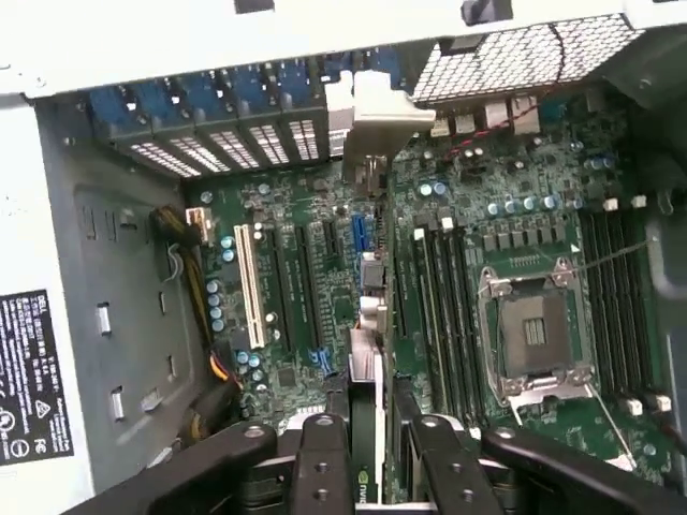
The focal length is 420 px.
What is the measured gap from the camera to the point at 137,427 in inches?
7.80

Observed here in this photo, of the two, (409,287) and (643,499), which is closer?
(643,499)

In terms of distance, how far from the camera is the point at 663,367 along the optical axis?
0.30 m

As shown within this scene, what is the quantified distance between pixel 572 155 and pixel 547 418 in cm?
19.1

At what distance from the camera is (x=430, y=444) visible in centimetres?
9.4

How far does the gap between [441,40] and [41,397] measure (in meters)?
0.20

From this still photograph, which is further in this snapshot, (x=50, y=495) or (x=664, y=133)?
(x=664, y=133)

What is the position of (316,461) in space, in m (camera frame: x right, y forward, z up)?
(-0.005, 0.086, -0.041)

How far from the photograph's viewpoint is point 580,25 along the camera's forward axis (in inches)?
7.23

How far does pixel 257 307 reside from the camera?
28.5 centimetres

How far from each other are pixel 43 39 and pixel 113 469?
6.62 inches

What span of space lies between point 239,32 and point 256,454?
0.14 m

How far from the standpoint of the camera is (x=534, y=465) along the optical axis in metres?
0.09

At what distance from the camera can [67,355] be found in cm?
15.8

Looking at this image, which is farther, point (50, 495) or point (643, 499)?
point (50, 495)

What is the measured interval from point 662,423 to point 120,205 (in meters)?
0.37

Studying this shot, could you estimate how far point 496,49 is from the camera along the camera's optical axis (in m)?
0.20

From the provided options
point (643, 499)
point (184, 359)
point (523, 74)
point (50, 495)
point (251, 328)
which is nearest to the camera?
point (643, 499)

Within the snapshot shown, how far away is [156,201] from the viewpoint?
253mm

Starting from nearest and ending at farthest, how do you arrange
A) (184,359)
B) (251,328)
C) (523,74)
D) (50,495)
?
(50,495), (523,74), (184,359), (251,328)

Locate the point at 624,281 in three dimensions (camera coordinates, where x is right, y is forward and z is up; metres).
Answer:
(0.202, 0.300, -0.014)

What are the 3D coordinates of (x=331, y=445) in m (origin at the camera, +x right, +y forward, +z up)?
(-0.003, 0.093, -0.041)

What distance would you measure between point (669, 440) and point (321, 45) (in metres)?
0.35
